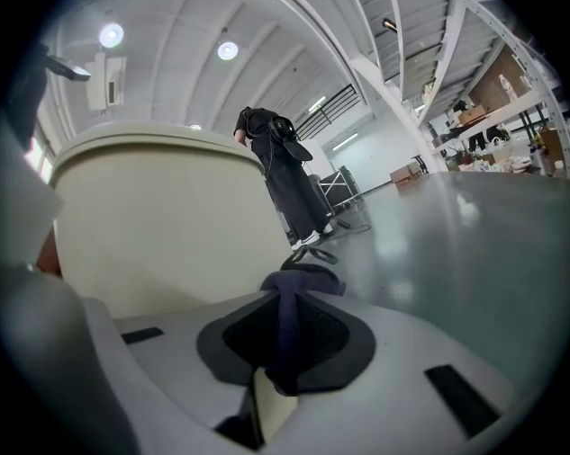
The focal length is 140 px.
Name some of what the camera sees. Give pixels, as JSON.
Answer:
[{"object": "cloth", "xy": [290, 307]}]

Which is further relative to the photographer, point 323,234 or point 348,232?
point 323,234

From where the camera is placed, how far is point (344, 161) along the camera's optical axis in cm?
491.0

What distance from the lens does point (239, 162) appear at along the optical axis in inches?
6.19

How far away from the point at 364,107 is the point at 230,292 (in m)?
5.44

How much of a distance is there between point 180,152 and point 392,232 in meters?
0.82

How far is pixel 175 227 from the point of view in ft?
0.29

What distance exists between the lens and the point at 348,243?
2.616ft

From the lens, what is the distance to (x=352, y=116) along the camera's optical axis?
11.018ft

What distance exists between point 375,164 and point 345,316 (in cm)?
585.6

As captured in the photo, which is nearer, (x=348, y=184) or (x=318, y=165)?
(x=348, y=184)

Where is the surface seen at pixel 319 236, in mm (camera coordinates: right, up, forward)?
(321, -90, 1247)

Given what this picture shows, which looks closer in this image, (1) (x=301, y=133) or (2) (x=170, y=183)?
(2) (x=170, y=183)

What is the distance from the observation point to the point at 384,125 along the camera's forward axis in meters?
3.46

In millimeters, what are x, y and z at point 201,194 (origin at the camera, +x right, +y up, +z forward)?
(-76, 29, 110)

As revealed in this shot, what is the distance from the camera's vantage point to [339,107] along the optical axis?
11.800 feet

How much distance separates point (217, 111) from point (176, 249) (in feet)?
23.71

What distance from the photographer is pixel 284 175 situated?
1132 mm
